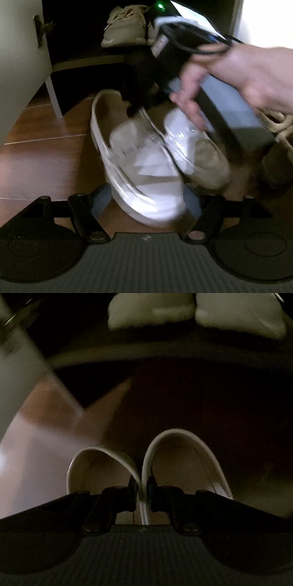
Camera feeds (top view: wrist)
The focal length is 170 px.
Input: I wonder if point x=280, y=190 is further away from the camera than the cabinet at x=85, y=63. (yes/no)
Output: No.
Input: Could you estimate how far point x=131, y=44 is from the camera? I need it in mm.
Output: I'd estimate 313 millimetres.
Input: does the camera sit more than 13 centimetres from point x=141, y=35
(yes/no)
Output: Yes.
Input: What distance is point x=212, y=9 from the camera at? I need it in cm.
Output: It's 29.7 centimetres away.
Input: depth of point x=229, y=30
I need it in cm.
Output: Approximately 28.4 centimetres.
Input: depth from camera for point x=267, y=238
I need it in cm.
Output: Close to 4.7 centimetres.
